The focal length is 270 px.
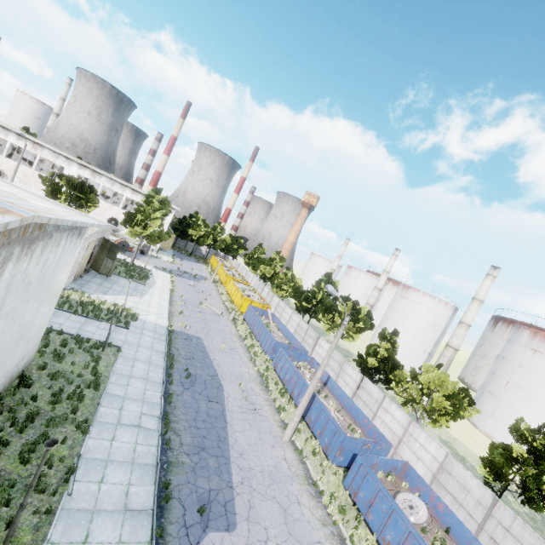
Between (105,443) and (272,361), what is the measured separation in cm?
1912

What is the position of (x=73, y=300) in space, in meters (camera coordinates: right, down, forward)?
(-16.25, 2.26, 22.27)

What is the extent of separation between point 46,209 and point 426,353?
67066 millimetres

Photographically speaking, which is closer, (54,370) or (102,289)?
(54,370)

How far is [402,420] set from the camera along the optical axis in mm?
21562

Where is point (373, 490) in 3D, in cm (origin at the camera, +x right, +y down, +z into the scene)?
(533, 1153, 1439)

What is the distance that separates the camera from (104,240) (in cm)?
3009

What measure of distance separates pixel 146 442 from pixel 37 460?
13.2 feet

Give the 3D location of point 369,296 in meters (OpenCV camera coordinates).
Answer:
(25.52, 6.41, 71.94)

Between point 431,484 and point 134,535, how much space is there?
18525mm

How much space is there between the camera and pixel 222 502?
1173 cm

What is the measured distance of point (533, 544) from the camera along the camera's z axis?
13.6m

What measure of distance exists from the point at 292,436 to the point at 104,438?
11.5 m

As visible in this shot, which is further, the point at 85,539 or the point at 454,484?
the point at 454,484

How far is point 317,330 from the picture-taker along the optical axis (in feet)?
185

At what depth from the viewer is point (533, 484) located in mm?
18266

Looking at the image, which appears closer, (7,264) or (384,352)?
(7,264)

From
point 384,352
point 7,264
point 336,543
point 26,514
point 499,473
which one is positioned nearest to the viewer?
point 7,264

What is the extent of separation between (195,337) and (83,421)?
14.0 m

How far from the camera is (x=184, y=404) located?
1648 centimetres

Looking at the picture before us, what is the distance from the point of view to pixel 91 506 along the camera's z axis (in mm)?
9430

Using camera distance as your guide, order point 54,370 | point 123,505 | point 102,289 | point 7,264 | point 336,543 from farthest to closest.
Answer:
point 102,289 > point 54,370 > point 336,543 > point 123,505 > point 7,264

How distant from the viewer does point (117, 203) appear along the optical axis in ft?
220
